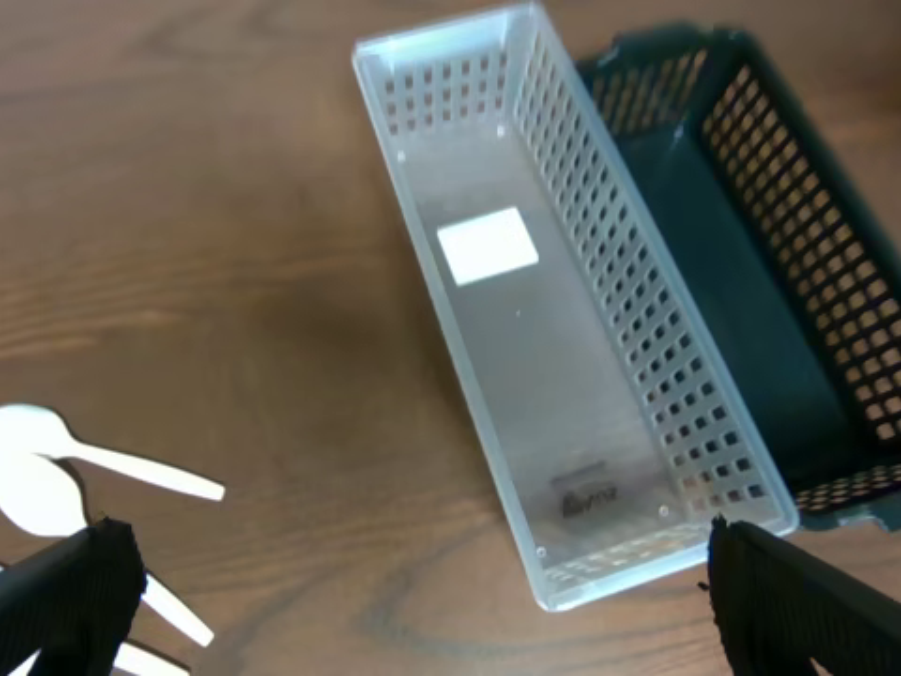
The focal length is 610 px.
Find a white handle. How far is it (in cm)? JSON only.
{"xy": [139, 468], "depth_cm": 37.2}
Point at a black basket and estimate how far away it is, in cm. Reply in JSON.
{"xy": [883, 423], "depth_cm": 35.1}
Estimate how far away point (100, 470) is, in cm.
37.3
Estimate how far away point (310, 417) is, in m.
0.384
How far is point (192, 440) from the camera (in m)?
0.379
